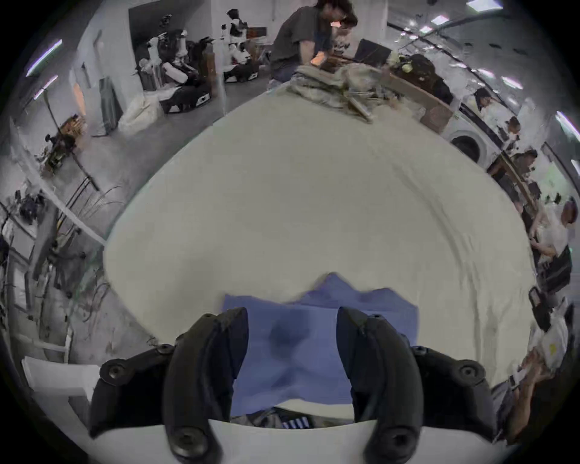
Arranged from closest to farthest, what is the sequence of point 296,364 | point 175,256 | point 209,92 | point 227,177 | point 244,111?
1. point 296,364
2. point 175,256
3. point 227,177
4. point 244,111
5. point 209,92

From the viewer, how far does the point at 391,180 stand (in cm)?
31.0

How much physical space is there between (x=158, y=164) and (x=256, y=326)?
1.713 metres

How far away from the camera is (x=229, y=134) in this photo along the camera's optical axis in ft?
1.096

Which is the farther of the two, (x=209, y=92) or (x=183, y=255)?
(x=209, y=92)

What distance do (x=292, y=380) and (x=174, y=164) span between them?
1.323 ft

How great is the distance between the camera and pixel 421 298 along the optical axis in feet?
0.673

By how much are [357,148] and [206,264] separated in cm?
38.2

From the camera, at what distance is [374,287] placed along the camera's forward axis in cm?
21.0

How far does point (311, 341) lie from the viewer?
0.561 feet

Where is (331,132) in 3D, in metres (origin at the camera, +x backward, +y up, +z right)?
(-0.373, 0.249, 0.103)

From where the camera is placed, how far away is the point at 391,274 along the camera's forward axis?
0.723 ft

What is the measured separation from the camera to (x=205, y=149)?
0.997ft

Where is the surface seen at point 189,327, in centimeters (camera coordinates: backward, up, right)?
(-16.3, -11.3, -12.1)

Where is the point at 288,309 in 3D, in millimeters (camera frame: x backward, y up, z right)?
(-184, -88, -2)

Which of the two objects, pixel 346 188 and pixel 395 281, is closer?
pixel 395 281

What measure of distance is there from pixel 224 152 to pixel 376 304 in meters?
0.369

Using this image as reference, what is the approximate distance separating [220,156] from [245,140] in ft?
0.228

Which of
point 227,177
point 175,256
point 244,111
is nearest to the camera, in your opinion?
point 175,256

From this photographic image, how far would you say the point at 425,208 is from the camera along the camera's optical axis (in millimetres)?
287

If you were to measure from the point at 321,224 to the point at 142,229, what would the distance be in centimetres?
28.6

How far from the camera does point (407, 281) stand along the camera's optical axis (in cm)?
21.7

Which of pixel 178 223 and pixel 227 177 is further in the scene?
pixel 227 177
